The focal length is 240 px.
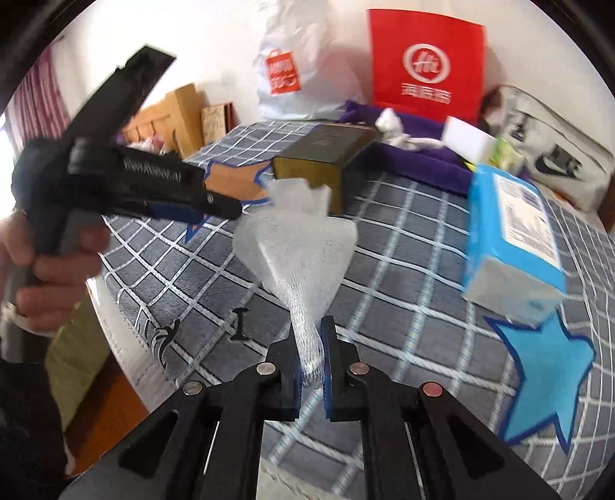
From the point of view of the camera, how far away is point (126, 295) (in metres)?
0.196

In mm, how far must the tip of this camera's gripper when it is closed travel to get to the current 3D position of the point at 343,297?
57

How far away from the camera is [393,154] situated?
0.270 meters

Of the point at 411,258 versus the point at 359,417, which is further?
the point at 411,258

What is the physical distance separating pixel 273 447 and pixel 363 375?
95 mm

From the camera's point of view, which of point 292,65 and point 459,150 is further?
point 292,65

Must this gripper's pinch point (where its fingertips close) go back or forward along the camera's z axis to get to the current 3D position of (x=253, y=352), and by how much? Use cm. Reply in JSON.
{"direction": "forward", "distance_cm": 2.8}

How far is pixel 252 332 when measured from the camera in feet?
0.550

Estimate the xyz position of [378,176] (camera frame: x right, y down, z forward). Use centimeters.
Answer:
(8.5, -11.2, 28.7)

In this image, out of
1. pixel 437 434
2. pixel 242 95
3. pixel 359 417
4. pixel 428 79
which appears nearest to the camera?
pixel 437 434

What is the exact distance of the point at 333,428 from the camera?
0.392ft

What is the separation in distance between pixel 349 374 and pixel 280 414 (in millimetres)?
27

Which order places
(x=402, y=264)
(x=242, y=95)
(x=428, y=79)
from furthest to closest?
(x=242, y=95), (x=428, y=79), (x=402, y=264)

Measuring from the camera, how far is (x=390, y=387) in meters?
0.065

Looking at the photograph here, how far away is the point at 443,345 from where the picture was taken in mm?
144

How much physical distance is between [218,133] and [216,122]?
47 mm

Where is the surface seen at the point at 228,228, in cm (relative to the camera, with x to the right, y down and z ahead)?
(-8.9, -3.6, 24.0)

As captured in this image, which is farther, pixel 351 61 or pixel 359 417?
pixel 351 61

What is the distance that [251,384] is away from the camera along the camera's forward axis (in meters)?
0.067

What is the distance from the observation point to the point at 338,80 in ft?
1.208

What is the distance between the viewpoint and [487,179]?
181 mm

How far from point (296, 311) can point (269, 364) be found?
0.036 m

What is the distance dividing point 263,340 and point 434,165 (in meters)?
0.268

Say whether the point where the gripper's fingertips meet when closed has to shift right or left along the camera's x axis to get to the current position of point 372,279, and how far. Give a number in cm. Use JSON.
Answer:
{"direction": "right", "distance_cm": 4.7}

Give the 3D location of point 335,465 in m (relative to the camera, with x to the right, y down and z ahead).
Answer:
(0.014, 0.121, 0.102)

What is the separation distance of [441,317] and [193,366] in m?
0.190

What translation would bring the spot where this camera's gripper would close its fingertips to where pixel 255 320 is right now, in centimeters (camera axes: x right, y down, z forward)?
(-4.5, 0.9, 4.4)
